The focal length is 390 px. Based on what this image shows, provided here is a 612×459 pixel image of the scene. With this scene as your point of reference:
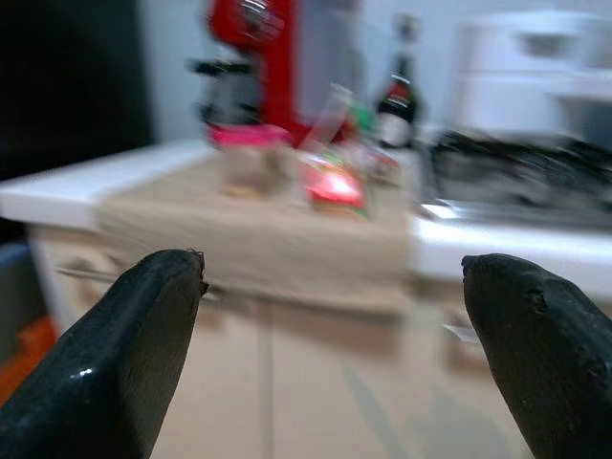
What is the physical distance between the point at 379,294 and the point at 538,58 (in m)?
0.432

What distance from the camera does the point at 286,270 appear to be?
364 millimetres

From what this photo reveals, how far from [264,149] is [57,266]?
301 mm

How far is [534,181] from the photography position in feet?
1.418

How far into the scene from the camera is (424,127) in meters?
0.801

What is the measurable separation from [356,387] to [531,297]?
38.8cm

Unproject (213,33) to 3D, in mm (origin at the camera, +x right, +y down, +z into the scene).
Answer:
(-160, -341, 688)

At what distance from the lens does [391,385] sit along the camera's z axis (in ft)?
1.339

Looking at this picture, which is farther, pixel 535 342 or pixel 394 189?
pixel 394 189

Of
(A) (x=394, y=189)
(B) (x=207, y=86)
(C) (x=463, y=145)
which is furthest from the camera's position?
(B) (x=207, y=86)

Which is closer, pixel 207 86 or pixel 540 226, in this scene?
pixel 540 226

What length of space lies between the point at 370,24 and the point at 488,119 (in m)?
0.367

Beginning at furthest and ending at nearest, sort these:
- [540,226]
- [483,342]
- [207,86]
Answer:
[207,86] → [540,226] → [483,342]

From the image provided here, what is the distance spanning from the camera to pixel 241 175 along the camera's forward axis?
41.8 cm

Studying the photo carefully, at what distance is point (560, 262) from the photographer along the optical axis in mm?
307

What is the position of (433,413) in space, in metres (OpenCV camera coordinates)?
(0.139, 0.201, 0.405)

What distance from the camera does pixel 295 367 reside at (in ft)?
1.427

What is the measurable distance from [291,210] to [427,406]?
0.831 feet

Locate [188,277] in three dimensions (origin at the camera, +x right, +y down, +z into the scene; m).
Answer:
(-0.026, 0.012, 0.086)

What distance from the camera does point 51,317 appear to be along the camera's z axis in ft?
1.731

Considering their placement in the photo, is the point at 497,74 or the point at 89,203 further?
the point at 497,74

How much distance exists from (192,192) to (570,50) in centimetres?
53.4

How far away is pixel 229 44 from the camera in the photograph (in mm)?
690
